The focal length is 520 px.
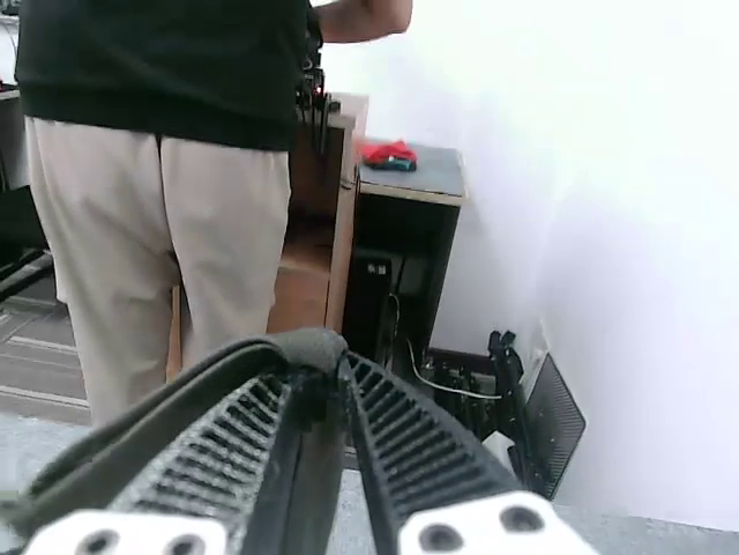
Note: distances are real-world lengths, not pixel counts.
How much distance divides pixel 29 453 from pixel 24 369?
1.329 meters

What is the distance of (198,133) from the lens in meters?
0.667

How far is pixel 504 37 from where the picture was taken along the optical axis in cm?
107.5

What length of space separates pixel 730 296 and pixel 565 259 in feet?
1.516

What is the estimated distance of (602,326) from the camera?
0.951 m

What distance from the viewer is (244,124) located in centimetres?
67.2

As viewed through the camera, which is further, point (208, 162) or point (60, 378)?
point (60, 378)

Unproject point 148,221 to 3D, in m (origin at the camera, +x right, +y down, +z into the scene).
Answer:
(-0.306, -0.071, 0.750)

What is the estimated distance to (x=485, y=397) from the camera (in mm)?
1447

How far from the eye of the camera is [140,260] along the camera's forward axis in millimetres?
797

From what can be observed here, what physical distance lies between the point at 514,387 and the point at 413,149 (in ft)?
2.194

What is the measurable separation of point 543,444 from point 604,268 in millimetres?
482

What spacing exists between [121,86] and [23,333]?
4.793 feet

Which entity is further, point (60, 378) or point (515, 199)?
point (60, 378)

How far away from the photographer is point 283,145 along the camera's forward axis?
0.723 m

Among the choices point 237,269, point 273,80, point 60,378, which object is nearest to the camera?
point 273,80

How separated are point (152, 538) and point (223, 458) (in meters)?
0.020

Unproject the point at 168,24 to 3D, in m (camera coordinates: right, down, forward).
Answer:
(-0.226, -0.286, 0.613)

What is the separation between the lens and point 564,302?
1.108 metres

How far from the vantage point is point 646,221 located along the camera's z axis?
32.58 inches

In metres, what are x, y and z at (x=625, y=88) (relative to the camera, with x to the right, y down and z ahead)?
(0.456, -0.316, 0.913)

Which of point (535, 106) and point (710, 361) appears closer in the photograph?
point (710, 361)

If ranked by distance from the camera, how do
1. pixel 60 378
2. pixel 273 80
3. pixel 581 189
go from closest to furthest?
pixel 273 80, pixel 581 189, pixel 60 378
